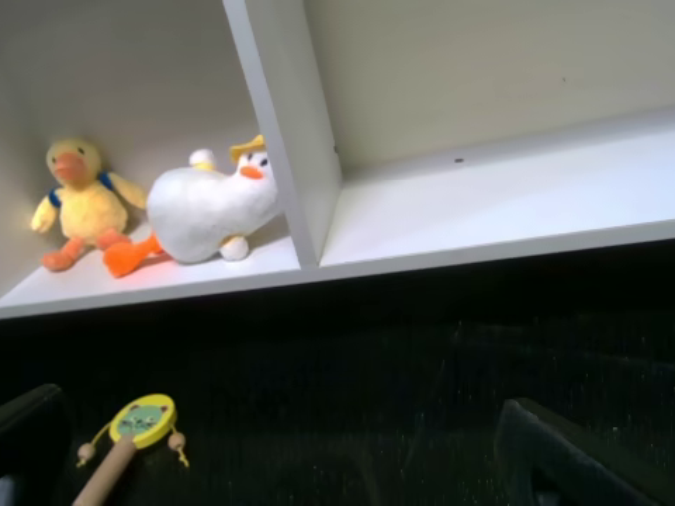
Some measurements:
If this photo were mirrored by mistake, on which side of the yellow duck located at column 89, row 205 would the white duck located at column 211, row 205 appear, right or left?
left
If I'm looking into the lens and want the white duck located at column 211, row 205 moved next to the yellow duck located at column 89, row 205, do I move it to my right or left?
right
